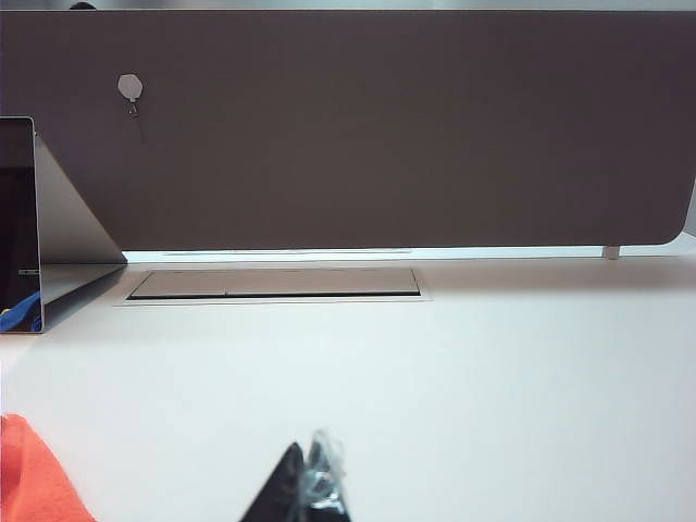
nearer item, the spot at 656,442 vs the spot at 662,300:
the spot at 656,442
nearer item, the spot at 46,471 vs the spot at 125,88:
the spot at 46,471
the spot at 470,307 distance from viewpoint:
24 inches
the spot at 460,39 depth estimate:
25 inches
